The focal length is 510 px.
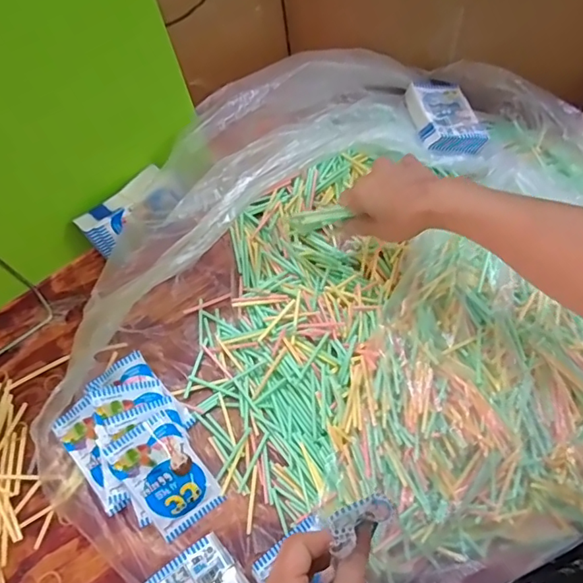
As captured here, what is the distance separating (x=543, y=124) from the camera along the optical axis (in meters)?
0.56

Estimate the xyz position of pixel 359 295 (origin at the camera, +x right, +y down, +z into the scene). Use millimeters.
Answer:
(71, 6, 520)

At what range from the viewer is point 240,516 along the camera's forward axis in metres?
0.46

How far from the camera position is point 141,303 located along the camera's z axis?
1.873 ft

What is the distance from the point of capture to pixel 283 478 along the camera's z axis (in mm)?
463

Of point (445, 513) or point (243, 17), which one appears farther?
point (243, 17)

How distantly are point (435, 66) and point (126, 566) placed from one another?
0.64 metres

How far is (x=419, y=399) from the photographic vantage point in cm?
43.2

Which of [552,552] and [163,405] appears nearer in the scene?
[552,552]

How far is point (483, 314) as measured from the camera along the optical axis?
1.565ft

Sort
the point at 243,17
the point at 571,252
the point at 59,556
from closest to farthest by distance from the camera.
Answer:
1. the point at 571,252
2. the point at 59,556
3. the point at 243,17

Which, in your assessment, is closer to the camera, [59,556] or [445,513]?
[445,513]

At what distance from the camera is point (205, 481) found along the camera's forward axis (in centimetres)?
47.0

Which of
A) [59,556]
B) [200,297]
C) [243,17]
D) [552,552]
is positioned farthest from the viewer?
[243,17]

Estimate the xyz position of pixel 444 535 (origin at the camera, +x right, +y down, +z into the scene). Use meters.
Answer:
(0.134, 0.213, 0.415)

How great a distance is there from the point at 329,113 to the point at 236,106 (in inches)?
4.58

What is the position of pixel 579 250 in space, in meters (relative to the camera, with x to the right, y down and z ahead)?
(0.193, -0.027, 0.326)

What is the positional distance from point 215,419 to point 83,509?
0.14 metres

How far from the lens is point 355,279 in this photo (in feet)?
1.78

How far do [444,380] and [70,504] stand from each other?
355 mm

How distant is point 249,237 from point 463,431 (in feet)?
1.03

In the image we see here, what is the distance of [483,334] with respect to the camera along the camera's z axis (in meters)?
0.47

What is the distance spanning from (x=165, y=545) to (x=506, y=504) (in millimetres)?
308
